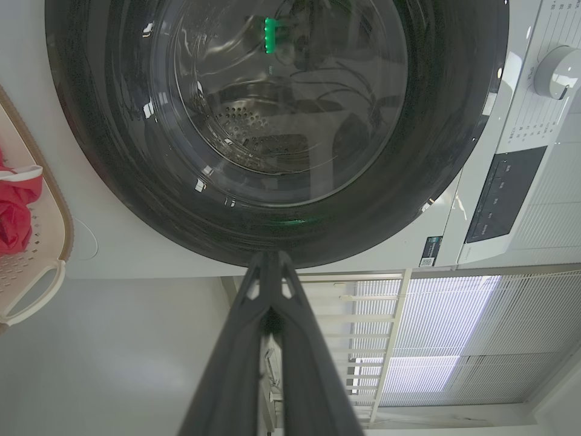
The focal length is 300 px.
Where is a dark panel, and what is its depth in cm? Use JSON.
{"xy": [506, 193], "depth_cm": 39.6}
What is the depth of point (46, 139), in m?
0.369
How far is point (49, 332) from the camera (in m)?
0.549
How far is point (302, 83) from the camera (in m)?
0.370
